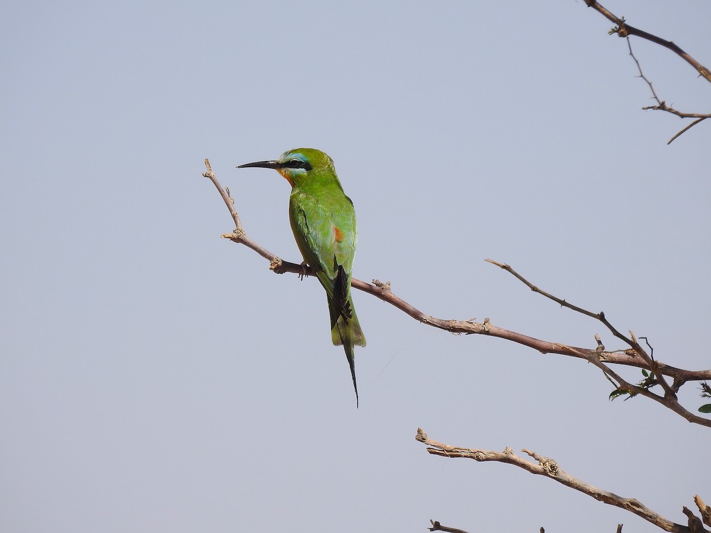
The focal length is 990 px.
Operator: Can you estimate how far the green bird at (324, 235) is from point (346, 319) in centimeters?
Robot: 11.2 cm.
Operator: i need the depth for the green bird at (324, 235)
(Unit: centimeters)
Robot: 95.3 cm.
Operator: For this photo, is point (291, 167) or point (346, 319) closer to the camera?
Robot: Point (346, 319).
Operator: Can you measure point (319, 172) to point (291, 167) in centimeters?
Robot: 3.1 cm.
Operator: Let me know the depth of point (332, 209). (Unit: centimeters)
Robot: 98.8 cm.
Operator: Depth reading at point (319, 172) in centimeters?
Robot: 106.3 cm.
